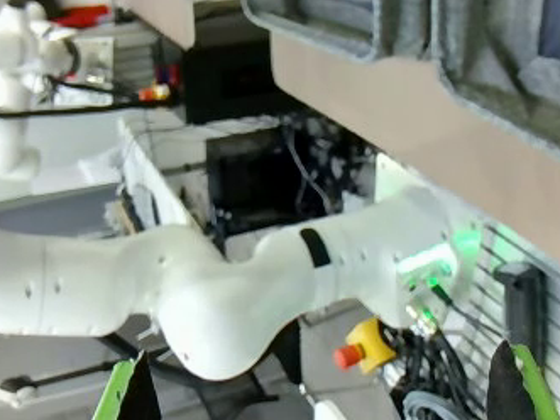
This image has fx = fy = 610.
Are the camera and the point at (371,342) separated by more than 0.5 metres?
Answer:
yes
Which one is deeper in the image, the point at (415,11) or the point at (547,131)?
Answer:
the point at (415,11)
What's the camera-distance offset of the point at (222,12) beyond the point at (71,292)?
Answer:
1.280 metres
